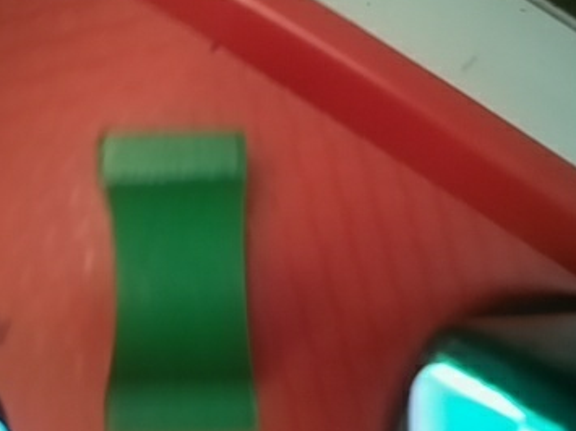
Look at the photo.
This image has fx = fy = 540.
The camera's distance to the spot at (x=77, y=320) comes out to 13.2 cm.
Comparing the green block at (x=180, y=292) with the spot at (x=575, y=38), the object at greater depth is the spot at (x=575, y=38).
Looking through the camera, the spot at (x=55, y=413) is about 13.0 cm away.
